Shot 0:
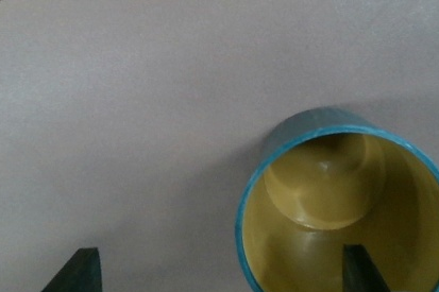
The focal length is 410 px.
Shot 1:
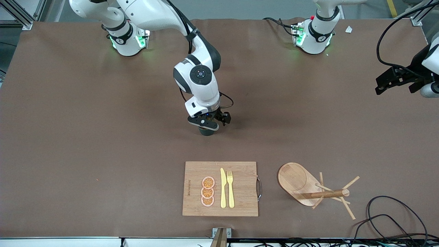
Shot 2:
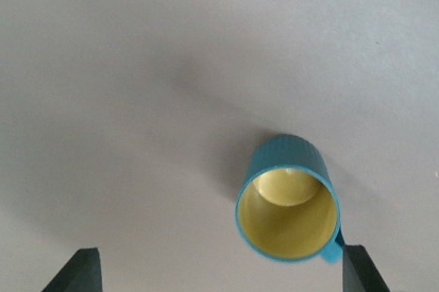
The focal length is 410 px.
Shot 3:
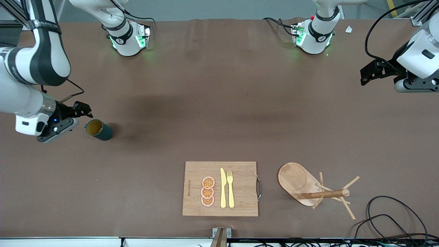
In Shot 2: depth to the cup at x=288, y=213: 38.4 cm
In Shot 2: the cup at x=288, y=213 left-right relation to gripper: right
